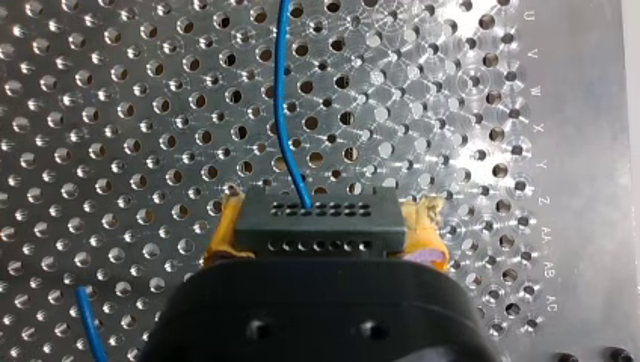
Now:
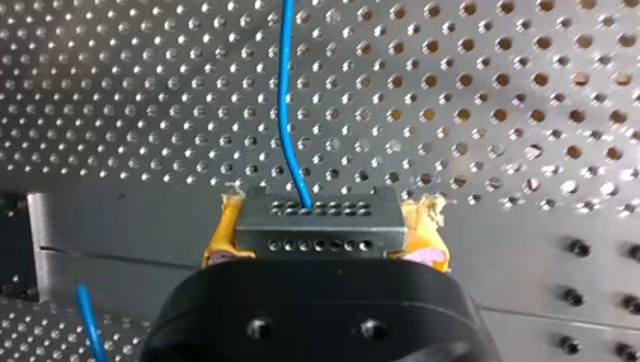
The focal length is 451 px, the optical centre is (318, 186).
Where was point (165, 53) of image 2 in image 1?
out of view
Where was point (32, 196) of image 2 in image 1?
out of view
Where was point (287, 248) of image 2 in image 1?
moved
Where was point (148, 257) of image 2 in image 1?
out of view
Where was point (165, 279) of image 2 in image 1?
out of view
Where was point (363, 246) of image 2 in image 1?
moved
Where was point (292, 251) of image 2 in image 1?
moved
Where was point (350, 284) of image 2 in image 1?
on the gripper
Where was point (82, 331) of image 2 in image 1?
out of view
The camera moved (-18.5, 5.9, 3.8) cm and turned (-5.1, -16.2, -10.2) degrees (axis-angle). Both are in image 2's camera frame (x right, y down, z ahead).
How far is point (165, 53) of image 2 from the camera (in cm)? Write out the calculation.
Same point in image 1: out of view, so can't triangulate
Estimated depth ~ 32.5 cm
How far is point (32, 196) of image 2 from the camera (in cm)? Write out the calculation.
Same point in image 1: out of view, so can't triangulate
Estimated depth ~ 38.6 cm
